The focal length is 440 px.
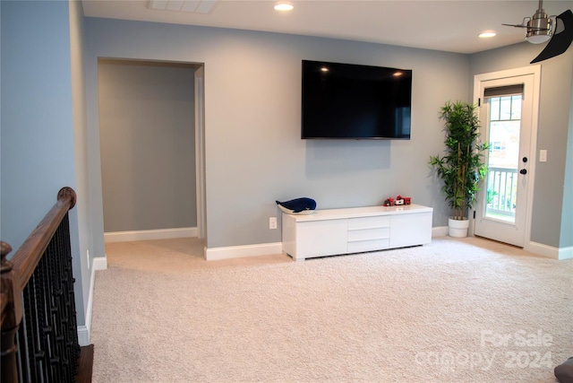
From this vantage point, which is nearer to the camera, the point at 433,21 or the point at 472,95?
the point at 433,21

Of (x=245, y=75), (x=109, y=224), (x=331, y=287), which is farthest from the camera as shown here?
(x=109, y=224)

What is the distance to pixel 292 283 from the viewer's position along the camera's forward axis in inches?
152

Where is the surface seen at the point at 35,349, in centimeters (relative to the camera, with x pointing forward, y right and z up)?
(138, -79, -50)

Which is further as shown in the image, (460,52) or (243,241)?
(460,52)

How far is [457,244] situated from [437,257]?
0.77m

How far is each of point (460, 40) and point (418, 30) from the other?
773 mm

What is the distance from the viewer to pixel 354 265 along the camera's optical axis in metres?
4.45

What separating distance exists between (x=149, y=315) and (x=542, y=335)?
8.85 feet

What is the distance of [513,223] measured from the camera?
17.1 feet

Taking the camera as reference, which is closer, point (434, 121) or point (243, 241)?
point (243, 241)

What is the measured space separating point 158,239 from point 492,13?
174 inches

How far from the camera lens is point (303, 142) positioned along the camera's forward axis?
193 inches

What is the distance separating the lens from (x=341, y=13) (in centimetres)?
395

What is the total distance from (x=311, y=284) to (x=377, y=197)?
191cm

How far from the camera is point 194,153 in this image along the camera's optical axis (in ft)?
18.6

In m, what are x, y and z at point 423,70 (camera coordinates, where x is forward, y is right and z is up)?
(5.48, 1.71, 1.51)

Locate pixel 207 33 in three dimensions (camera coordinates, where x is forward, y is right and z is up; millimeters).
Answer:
(4410, -796, 1582)

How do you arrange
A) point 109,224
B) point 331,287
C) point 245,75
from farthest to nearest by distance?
point 109,224, point 245,75, point 331,287

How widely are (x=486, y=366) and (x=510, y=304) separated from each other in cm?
109

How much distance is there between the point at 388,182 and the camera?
5.41 metres

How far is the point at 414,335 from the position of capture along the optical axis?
2.87 metres

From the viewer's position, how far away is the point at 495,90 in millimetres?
5387
